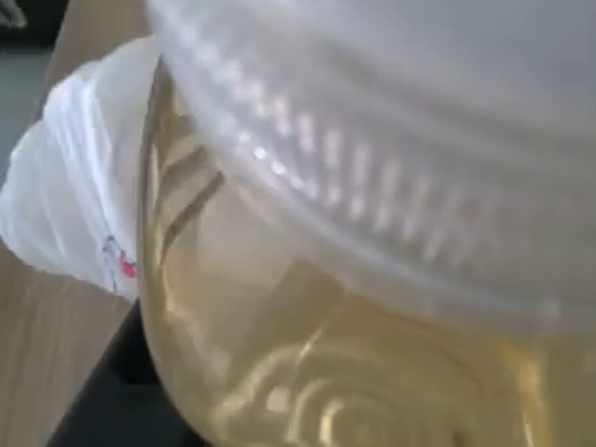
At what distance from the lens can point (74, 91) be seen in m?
0.361

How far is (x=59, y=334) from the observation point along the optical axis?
384 mm

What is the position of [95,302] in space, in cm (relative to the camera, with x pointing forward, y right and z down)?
(40.0, -12.6, 4.9)

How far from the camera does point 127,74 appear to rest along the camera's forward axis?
0.366m

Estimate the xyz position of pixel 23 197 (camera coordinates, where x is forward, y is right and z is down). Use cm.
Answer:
(38.1, -16.2, -1.5)

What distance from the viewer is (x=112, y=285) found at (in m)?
0.358

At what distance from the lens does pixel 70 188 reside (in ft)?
1.226

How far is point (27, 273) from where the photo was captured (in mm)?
415

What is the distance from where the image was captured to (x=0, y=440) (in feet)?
1.115

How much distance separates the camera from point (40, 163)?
0.387 metres

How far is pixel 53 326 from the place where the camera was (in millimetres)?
387
